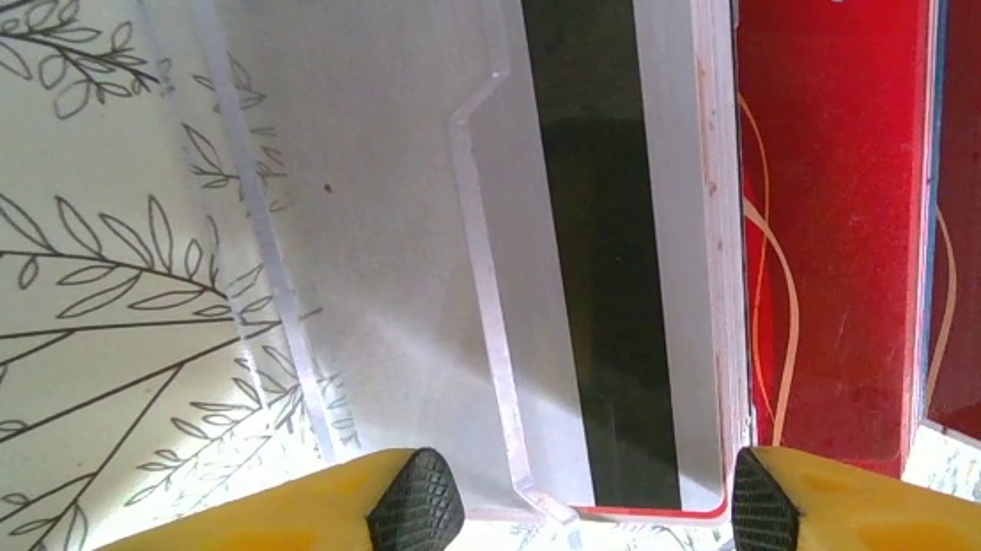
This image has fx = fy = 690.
<question>What left/right and up/down correction puts the striped card @ (594, 190) dead ahead of the jaws?
[a] 0.001 m to the right, 0.039 m up
[b] 0.001 m to the right, 0.039 m down</question>
<answer>a</answer>
<question>Along the direction of approach, how far does the striped card @ (594, 190) lie ahead of the tips? [m]</question>
<answer>0.008 m</answer>
